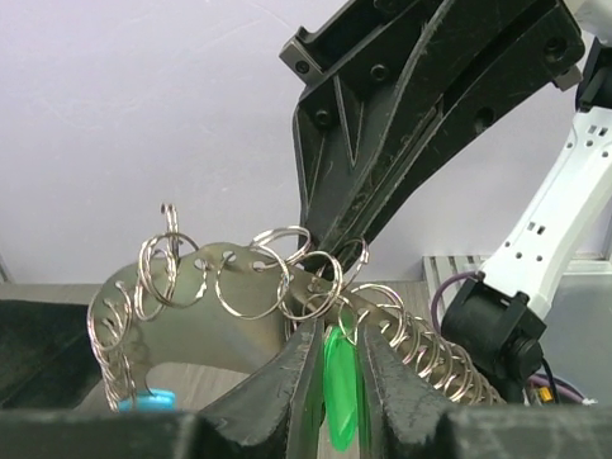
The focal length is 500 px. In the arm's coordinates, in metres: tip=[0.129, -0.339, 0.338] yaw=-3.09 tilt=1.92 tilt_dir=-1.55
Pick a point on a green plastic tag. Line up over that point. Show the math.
Green plastic tag: pixel (340, 373)
Where the gripper would land: (339, 348)
Error right in the picture: about 0.000 m
Error up in the picture: about -0.004 m
Picture right, in the arm's axes = (cos(yaw), sin(yaw)) = (cos(-3.09), sin(-3.09)) = (-0.999, -0.052)
Picture up, in the arm's axes = (-sin(yaw), cos(yaw)) = (0.052, -0.999)
Move = error right * picture right + error up * picture up = 0.000 * (-0.999, -0.052) + (-0.004) * (0.052, -0.999) = (0.000, 0.004) m
Goal = tip + move = (0.129, -0.339) + (0.000, 0.004) = (0.129, -0.335) m
Distance to move = sqrt(0.000^2 + 0.004^2) = 0.004 m
Lined up already (within 0.02 m)? 0.004 < 0.02, so yes
